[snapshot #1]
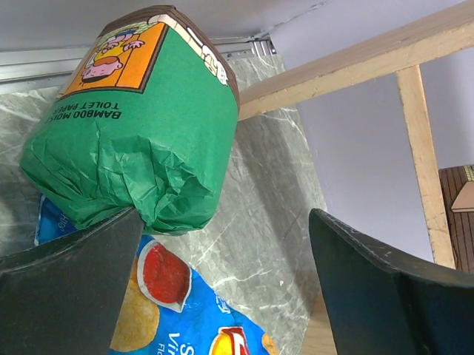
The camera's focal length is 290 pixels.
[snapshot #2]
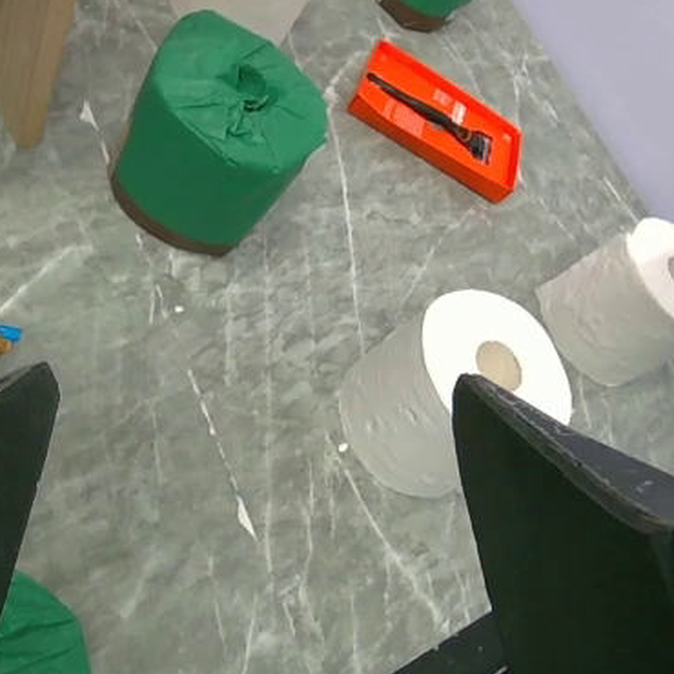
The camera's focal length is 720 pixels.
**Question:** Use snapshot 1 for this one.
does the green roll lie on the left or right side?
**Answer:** Left.

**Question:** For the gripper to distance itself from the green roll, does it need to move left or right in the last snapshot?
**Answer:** Right.

